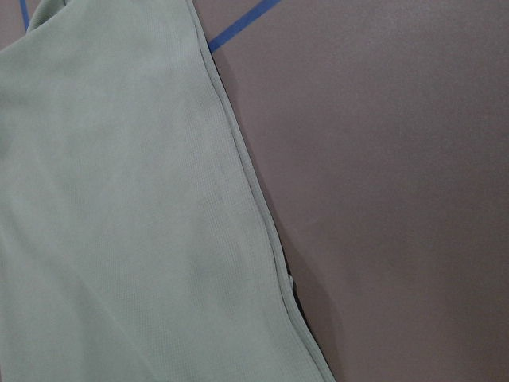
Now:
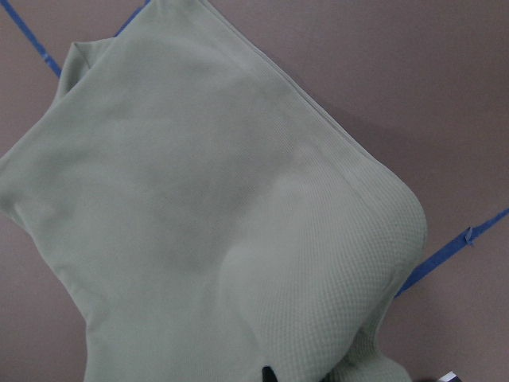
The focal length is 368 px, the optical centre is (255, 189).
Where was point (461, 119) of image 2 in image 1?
out of view
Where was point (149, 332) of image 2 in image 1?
out of view
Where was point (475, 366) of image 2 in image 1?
out of view
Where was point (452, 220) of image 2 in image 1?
out of view
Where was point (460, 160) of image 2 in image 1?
out of view
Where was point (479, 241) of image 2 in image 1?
out of view
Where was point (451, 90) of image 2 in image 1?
out of view
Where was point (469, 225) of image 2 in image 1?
out of view
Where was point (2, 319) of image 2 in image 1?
out of view
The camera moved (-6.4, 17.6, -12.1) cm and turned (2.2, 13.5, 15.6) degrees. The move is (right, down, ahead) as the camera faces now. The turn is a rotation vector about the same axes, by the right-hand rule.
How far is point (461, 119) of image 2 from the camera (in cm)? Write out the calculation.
Match in image 1: out of view, so can't triangulate
Estimated depth: about 32.0 cm
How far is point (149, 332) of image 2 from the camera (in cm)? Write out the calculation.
Match in image 1: out of view, so can't triangulate
Estimated depth: about 35.6 cm
